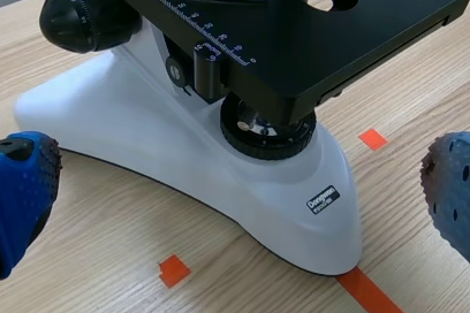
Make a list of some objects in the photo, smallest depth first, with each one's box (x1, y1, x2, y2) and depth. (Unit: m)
1. orange tape: [159, 254, 191, 288], 0.325 m
2. orange tape: [359, 129, 388, 151], 0.404 m

